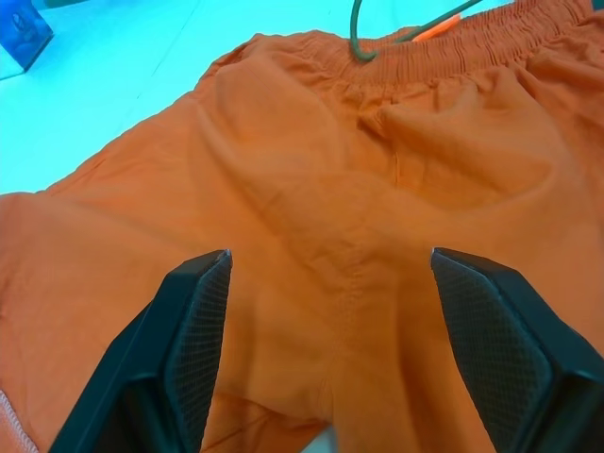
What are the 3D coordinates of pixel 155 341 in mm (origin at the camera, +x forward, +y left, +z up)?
(64, 25, -19)

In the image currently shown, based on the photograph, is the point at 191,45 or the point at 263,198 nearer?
the point at 263,198

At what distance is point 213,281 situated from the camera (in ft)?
0.289

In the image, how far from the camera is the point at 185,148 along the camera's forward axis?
0.249 meters

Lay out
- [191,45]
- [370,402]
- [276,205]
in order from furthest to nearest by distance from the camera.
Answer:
[191,45] → [276,205] → [370,402]

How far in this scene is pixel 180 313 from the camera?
0.069 m

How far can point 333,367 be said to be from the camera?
13.1 cm

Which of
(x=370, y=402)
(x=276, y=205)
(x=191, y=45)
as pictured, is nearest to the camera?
(x=370, y=402)

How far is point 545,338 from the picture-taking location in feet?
0.202

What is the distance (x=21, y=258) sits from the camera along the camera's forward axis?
20.1 cm

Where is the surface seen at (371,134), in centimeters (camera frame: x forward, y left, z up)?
(20.8, -3.9, 5.2)

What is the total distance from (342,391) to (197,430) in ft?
0.211

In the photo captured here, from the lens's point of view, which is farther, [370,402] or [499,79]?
[499,79]

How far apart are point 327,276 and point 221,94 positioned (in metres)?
0.165

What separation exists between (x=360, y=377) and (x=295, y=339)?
27mm

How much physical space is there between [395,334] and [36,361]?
0.154 m

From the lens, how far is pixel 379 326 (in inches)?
5.21

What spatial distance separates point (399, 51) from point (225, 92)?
4.55 inches

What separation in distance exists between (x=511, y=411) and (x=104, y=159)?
281mm

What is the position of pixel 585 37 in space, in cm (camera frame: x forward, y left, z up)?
(20.7, -15.9, 10.6)

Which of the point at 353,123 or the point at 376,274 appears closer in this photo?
the point at 376,274

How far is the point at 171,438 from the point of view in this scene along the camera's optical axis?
2.49 inches

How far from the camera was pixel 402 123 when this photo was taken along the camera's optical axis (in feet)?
0.631
